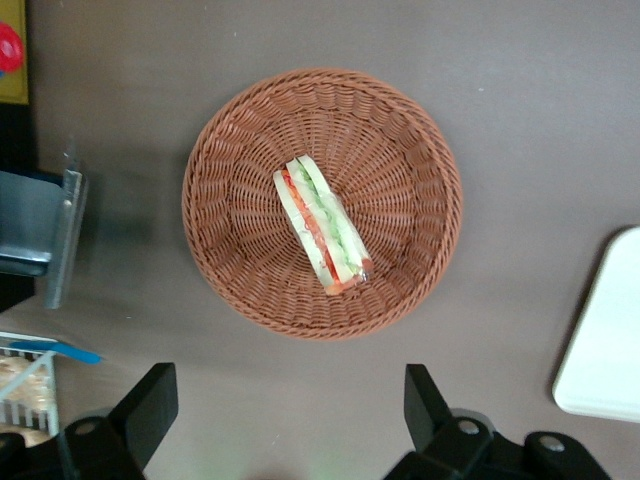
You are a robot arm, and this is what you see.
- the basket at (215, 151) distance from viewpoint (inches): 15.8
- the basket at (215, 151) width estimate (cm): 29.3
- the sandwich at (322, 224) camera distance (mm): 379
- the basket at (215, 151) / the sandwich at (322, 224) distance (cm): 13.7
